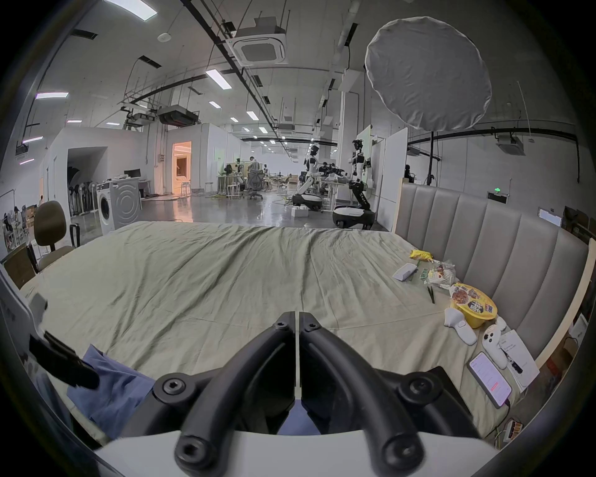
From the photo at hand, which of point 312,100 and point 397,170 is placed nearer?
point 397,170

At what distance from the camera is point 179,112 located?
4.377m

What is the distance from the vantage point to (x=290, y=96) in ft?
18.772

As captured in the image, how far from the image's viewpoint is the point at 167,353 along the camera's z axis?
0.747 feet

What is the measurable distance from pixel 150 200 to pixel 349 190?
22.976 feet

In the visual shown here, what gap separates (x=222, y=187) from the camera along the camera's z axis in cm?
631.0

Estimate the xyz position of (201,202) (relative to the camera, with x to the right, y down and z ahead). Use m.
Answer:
(-2.916, -1.076, 4.732)

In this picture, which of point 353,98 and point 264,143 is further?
point 264,143

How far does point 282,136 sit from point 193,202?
15.105ft

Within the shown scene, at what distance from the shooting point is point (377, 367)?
0.253m

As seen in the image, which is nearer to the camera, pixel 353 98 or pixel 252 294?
pixel 252 294

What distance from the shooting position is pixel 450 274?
462 millimetres

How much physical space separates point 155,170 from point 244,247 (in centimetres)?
765.6

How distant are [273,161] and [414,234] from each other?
6.558 metres

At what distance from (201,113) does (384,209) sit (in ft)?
25.633

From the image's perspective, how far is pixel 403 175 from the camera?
88.18 inches

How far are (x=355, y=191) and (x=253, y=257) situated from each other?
2.570 metres

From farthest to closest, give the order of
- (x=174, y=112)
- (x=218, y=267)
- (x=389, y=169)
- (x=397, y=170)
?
(x=174, y=112)
(x=389, y=169)
(x=397, y=170)
(x=218, y=267)

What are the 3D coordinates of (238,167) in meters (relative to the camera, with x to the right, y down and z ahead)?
(-2.144, -2.558, 5.787)

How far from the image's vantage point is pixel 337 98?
526.7 cm

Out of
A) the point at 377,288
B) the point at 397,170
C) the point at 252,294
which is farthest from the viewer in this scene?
the point at 397,170

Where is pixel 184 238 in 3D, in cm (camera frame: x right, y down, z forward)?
(-57.4, 0.0, 77.1)

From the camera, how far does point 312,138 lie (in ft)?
21.815
